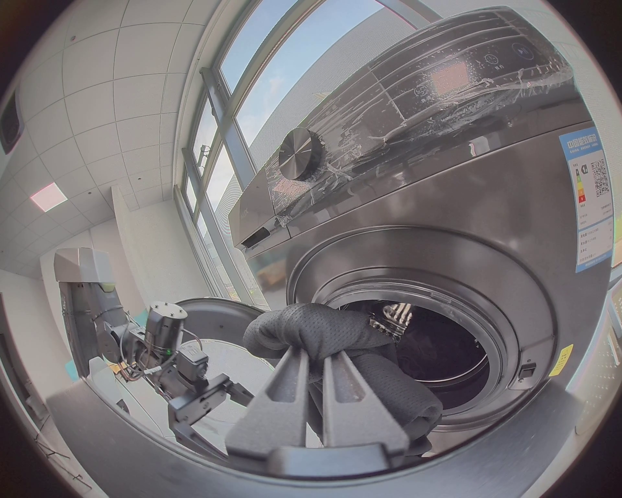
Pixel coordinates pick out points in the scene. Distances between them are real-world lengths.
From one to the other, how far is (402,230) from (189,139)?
133.65 inches

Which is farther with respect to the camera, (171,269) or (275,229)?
(171,269)

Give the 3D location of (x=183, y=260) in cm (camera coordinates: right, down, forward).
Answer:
(-263.7, 24.8, 295.9)

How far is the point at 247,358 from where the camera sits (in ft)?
1.003

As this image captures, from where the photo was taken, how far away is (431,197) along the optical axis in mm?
116

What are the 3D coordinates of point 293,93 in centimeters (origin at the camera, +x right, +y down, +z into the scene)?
(-11.8, -99.6, 83.8)

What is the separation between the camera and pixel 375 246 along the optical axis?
0.172 m

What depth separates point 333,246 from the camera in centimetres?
20.7

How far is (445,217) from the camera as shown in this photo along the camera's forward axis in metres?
0.114

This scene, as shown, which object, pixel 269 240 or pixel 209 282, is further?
pixel 209 282

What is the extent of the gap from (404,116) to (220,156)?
2.181 metres

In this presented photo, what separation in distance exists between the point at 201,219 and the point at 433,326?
3.544 m

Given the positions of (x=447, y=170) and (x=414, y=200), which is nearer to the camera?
(x=447, y=170)

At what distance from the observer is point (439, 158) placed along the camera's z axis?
9.9 cm

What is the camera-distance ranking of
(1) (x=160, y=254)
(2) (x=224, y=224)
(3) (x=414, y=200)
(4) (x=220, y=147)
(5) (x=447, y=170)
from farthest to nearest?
(1) (x=160, y=254), (2) (x=224, y=224), (4) (x=220, y=147), (3) (x=414, y=200), (5) (x=447, y=170)

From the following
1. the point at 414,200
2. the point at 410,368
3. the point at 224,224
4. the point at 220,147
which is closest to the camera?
the point at 414,200

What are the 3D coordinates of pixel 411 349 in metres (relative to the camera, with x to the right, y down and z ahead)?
(0.243, 0.242, 0.333)

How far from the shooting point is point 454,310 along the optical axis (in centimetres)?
13.5

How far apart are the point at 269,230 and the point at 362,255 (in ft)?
0.528

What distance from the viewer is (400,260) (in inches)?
6.34

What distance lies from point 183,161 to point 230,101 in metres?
2.172

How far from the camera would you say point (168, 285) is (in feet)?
8.648

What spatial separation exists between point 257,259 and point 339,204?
241 millimetres
